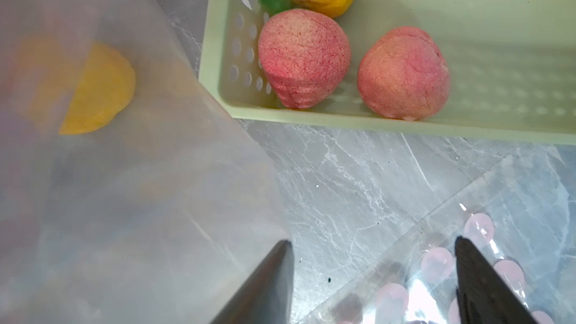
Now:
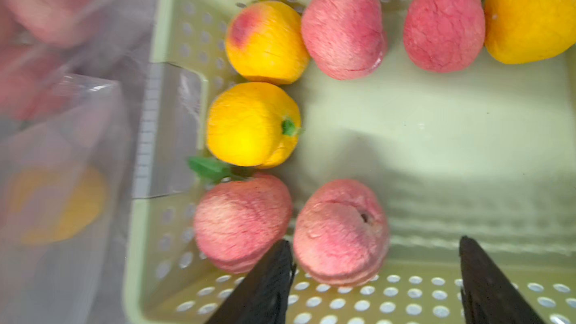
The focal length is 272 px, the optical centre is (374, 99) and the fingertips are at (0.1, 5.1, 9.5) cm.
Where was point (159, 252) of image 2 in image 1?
[232, 53]
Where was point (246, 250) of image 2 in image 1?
[321, 70]
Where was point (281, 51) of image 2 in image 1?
out of view
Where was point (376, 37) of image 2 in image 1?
out of view
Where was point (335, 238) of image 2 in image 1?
[420, 57]
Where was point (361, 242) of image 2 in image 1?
[439, 68]
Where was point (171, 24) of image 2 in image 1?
out of view
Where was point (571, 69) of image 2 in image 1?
out of view
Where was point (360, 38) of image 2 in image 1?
out of view
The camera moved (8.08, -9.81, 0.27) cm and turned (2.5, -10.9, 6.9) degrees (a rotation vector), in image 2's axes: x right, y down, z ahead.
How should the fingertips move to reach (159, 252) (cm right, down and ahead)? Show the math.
Same point in image 1: (232, 53)
Lens distortion: small, but non-square pixels can throw off triangulation
Depth by eye: about 17.0 cm
Right of the camera: about -13.4 cm
Down from the camera: about 8.9 cm
From the fingertips = (right, down, depth) - fingertips = (-13.4, 8.9, 17.0) - (0.1, 5.1, 9.5) = (-13.5, 3.8, 7.5) cm
If I closed now, would that point be between the fingertips? no
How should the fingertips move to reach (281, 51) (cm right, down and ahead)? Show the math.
Same point in image 1: out of view, so can't triangulate
Depth by eye: about 19.7 cm
Right of the camera: about -6.7 cm
Down from the camera: about -3.2 cm
From the fingertips = (right, down, depth) - fingertips = (-6.7, -3.2, 19.7) - (0.1, 5.1, 9.5) = (-6.8, -8.3, 10.2) cm
If I closed now, would that point be between the fingertips? no
